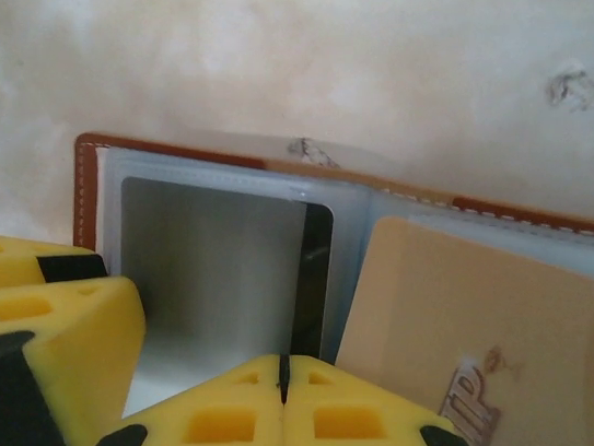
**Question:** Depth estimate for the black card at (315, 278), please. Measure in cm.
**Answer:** The black card at (315, 278) sits about 9.6 cm away.

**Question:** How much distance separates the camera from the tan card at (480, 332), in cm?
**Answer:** Somewhere near 7.5 cm.

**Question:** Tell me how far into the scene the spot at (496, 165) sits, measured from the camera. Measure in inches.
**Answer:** Roughly 3.5 in.

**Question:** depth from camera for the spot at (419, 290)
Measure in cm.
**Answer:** About 7.9 cm from the camera.

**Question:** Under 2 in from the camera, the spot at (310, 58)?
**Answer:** no

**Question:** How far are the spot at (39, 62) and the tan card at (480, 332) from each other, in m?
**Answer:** Best guess: 0.131 m.

